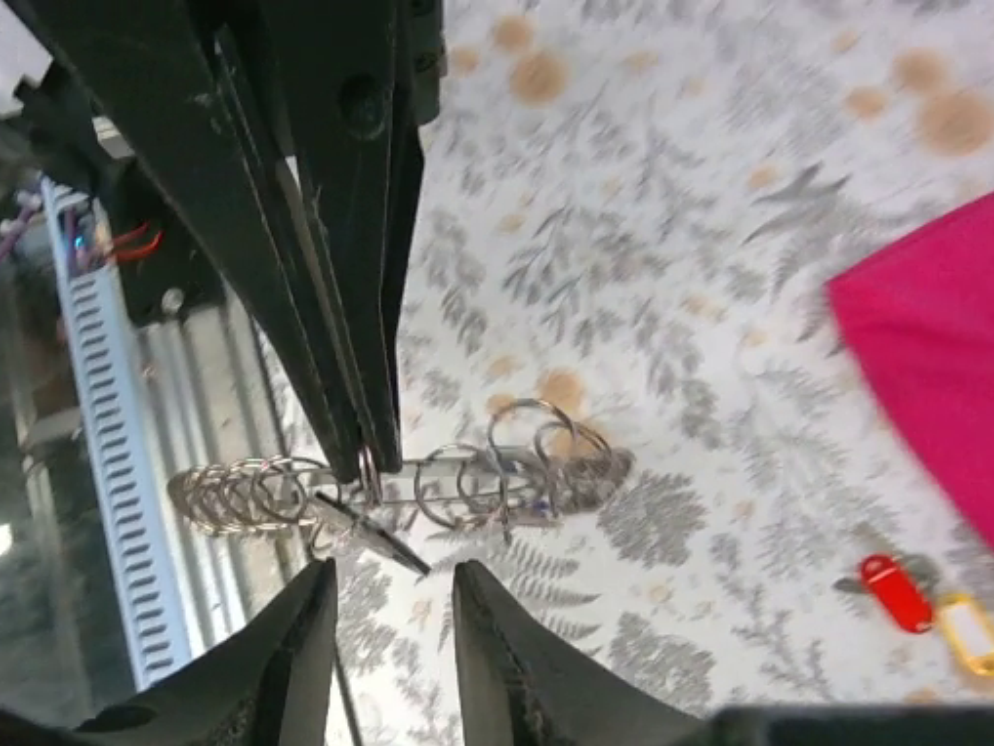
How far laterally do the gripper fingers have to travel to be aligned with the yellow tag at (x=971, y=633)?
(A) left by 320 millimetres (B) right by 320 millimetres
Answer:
(B) right by 320 millimetres
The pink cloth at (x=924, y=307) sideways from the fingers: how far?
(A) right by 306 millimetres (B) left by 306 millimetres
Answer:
(A) right by 306 millimetres
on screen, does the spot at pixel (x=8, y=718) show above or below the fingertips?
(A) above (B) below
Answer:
(B) below
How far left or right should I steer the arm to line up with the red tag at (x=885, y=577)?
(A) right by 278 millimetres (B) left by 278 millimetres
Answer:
(A) right by 278 millimetres
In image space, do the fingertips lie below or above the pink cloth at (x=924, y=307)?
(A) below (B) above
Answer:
(A) below
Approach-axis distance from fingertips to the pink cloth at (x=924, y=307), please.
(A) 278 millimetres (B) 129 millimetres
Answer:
(A) 278 millimetres
